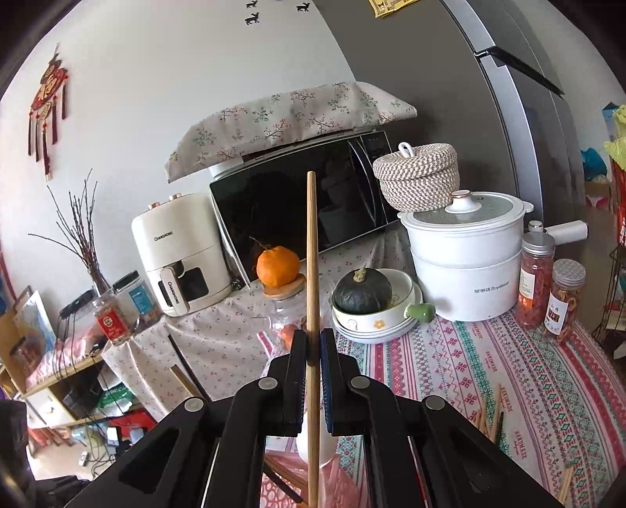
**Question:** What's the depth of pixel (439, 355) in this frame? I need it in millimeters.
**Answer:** It's 318 mm away.

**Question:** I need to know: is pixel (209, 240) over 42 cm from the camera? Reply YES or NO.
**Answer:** YES

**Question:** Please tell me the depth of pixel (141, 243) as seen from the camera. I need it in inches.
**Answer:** About 19.4 in from the camera.

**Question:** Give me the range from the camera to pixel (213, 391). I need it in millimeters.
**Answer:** It's roughly 580 mm from the lens.

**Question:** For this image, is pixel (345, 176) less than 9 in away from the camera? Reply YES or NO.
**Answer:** NO

